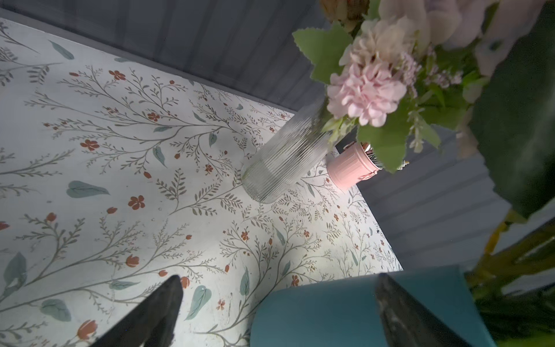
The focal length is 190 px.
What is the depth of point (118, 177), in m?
0.222
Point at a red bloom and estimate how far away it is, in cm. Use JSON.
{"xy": [91, 145], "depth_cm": 22.1}
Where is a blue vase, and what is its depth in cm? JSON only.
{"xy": [328, 313], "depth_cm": 16.9}
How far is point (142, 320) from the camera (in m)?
0.068
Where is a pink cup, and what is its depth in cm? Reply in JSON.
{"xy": [351, 168], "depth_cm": 50.5}
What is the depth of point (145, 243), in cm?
20.8
